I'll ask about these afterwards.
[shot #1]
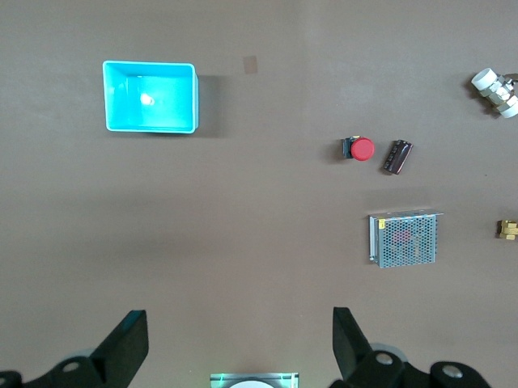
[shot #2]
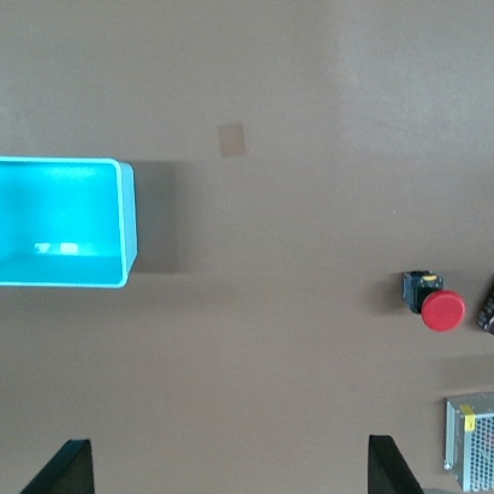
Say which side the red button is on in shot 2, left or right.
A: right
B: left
A
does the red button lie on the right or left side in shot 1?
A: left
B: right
B
